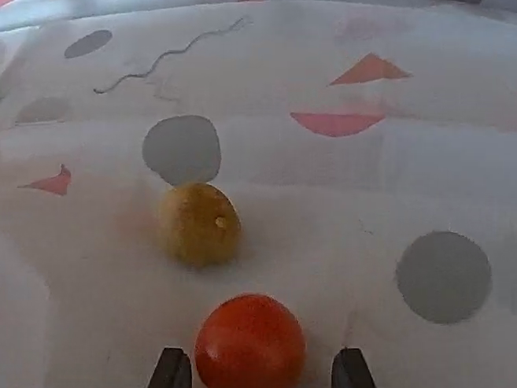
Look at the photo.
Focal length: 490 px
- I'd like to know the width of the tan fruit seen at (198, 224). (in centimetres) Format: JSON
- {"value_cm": 2.5}
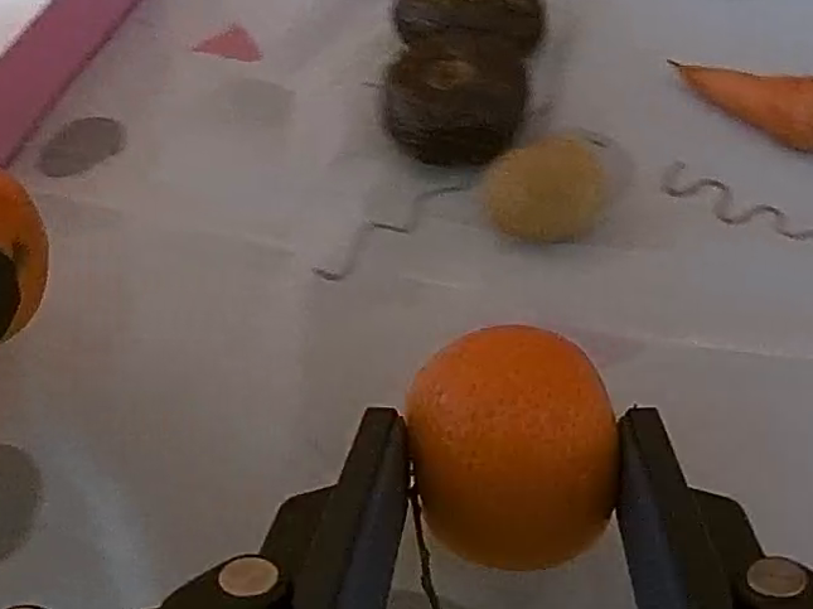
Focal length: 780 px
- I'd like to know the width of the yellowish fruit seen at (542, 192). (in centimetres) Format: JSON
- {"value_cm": 3.0}
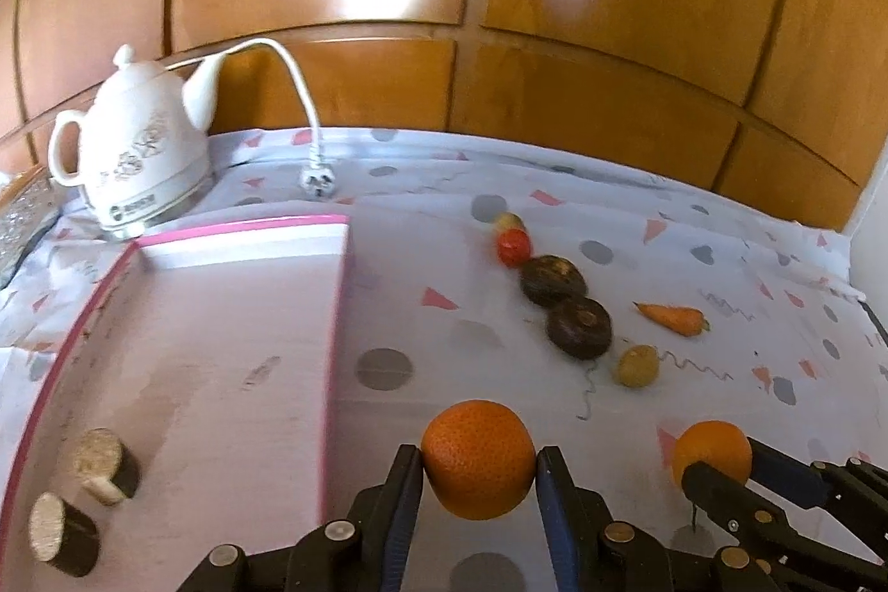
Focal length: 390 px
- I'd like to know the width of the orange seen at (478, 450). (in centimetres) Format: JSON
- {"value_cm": 3.4}
